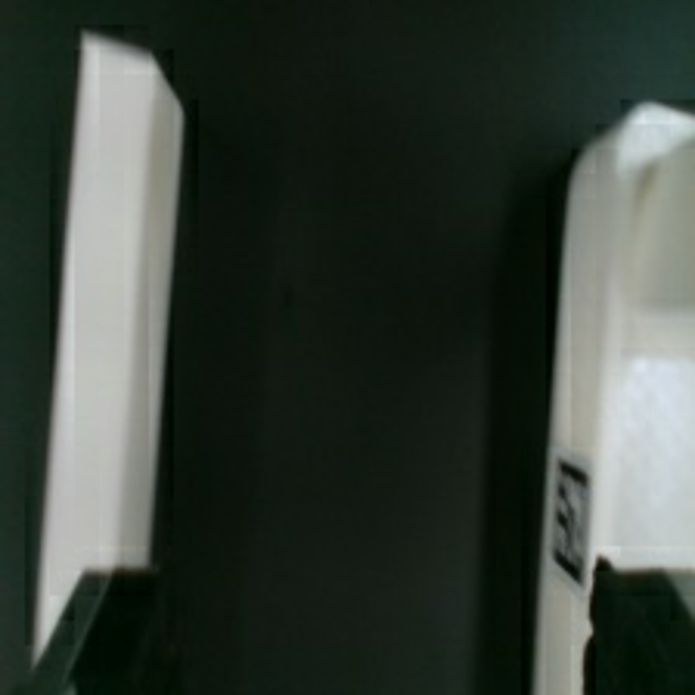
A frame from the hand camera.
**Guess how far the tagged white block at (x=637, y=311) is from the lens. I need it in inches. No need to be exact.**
About 6 in.

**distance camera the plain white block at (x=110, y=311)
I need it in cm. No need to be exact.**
About 14 cm.

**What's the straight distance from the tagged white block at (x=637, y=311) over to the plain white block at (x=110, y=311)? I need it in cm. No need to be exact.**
About 16 cm.

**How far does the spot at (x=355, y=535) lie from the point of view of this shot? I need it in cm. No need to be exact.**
About 17 cm.

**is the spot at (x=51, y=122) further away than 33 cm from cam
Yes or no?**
No.

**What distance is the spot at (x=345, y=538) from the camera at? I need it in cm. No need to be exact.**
About 17 cm.

